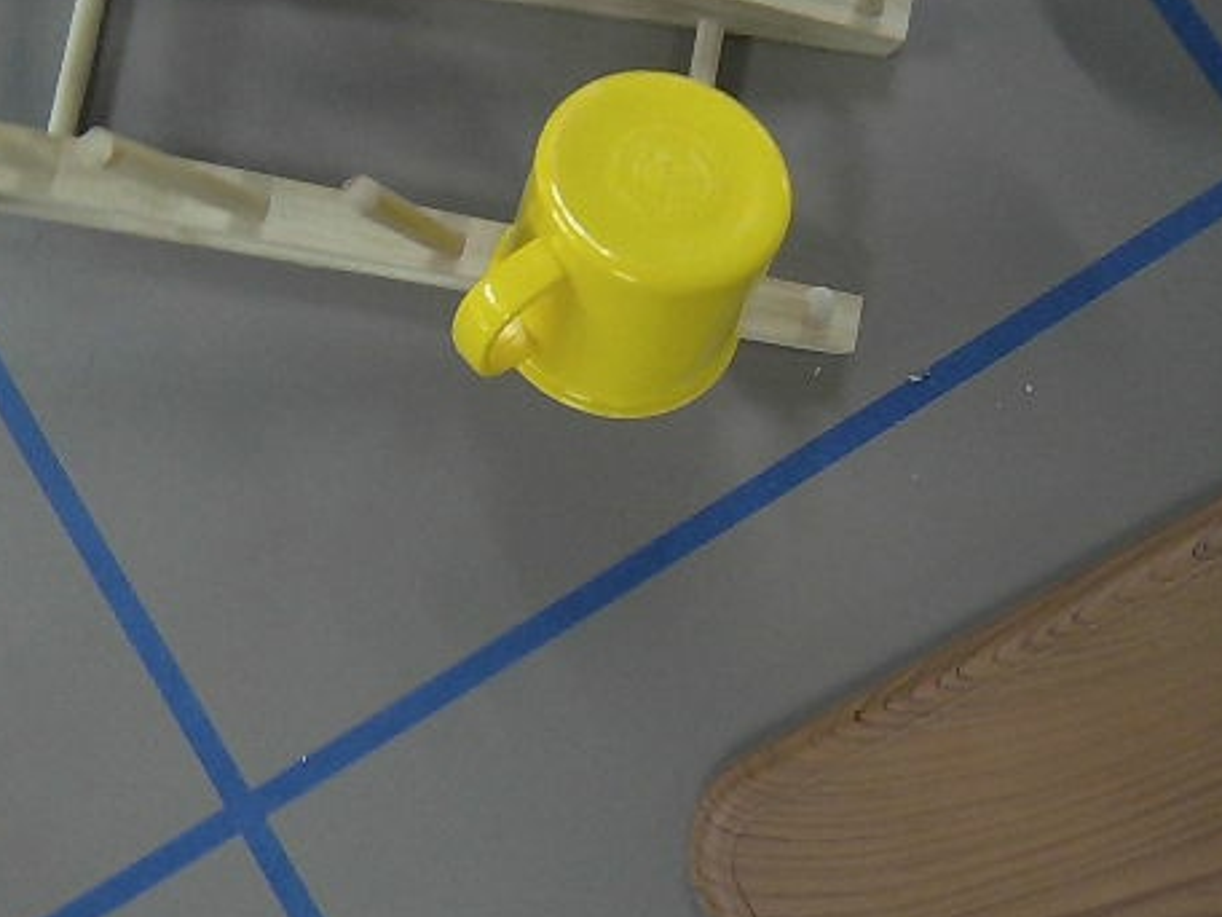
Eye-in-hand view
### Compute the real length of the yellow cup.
Around 10 centimeters, longest side.

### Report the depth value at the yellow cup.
It's 30 centimeters away.

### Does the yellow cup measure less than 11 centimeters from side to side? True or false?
true

